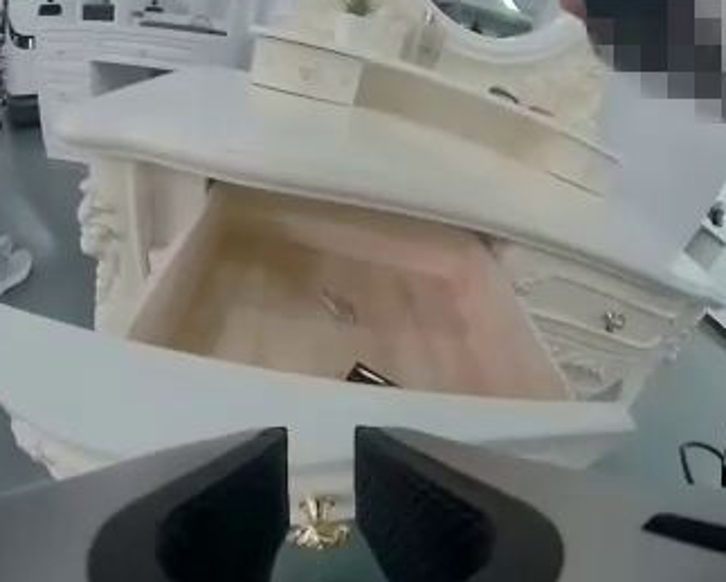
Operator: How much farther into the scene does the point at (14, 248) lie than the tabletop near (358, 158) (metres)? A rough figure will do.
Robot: 0.60 m
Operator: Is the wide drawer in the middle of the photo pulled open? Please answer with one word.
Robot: Yes
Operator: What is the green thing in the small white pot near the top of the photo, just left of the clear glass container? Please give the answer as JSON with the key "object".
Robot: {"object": "plant"}
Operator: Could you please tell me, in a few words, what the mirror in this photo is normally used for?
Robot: Seeing one's reflection
